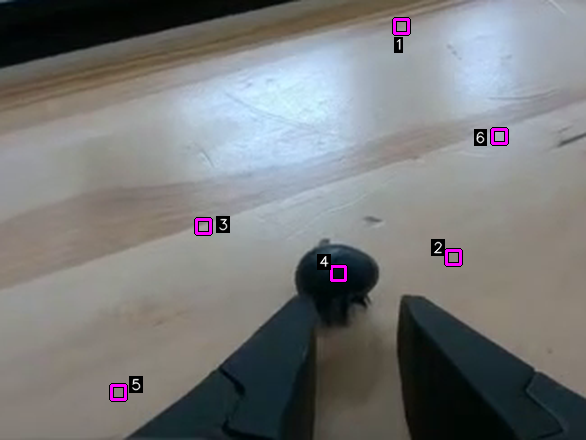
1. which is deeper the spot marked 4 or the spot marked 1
The spot marked 1
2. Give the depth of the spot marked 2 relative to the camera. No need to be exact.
Approximately 13 cm
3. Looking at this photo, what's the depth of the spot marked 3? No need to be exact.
Approximately 14 cm
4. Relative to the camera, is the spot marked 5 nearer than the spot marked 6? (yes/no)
Yes
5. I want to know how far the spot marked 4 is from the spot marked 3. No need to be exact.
Approximately 4 cm
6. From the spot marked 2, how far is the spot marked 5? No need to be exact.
Approximately 7 cm
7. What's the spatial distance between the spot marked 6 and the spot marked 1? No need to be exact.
Approximately 7 cm
